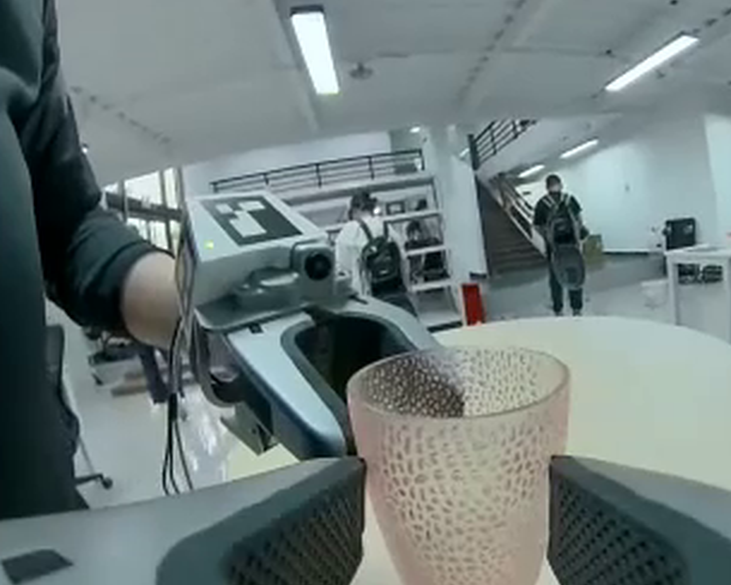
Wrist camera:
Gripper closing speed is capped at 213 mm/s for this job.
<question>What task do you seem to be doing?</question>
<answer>Gripping a cup</answer>
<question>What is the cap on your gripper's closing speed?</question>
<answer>213 mm/s</answer>
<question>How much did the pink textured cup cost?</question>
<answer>I can't tell its price from a photo.</answer>
<question>Please verify whether the lens is less than 720 centimeters from the point at (303, 111). Write 1 for yes and 0 for no.</question>
<answer>1</answer>
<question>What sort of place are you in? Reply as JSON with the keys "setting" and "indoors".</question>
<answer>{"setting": "large open room with stairs and shelves", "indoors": true}</answer>
<question>From the camera's point of view, is the cup located at (456, 478) more than 16 centimeters away? Write 1 for yes and 0 for no.</question>
<answer>0</answer>
